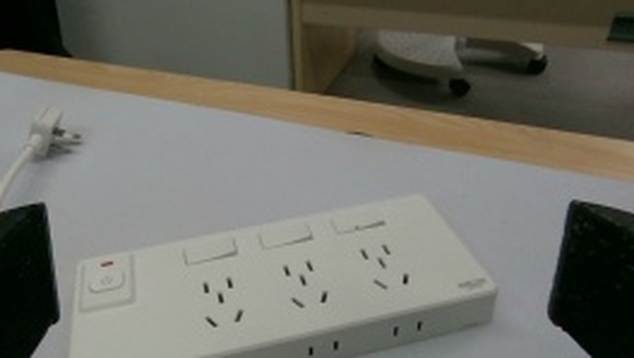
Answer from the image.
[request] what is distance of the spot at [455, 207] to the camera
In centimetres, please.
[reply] I'd say 36.6 cm.
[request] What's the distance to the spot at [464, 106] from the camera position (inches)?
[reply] Estimated at 70.3 in.
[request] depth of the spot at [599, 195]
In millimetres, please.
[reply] It's about 377 mm away.
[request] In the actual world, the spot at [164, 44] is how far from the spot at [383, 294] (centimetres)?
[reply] Roughly 156.6 cm in a straight line.
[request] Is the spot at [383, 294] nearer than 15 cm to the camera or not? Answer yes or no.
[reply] No
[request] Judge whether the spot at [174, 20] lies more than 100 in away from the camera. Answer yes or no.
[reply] No
